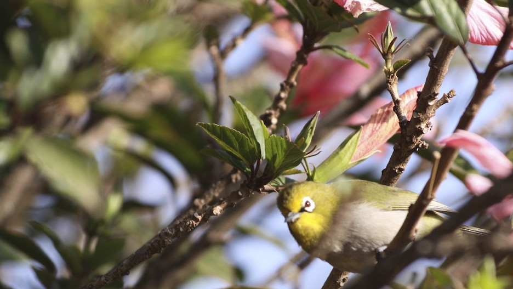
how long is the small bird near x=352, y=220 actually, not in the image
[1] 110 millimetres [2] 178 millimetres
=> 1
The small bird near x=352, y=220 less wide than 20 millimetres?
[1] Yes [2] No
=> 2
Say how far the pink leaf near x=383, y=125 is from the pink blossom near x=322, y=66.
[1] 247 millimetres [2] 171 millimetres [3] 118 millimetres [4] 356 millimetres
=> 2
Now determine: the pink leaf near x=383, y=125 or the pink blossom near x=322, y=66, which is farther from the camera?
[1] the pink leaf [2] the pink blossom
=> 2
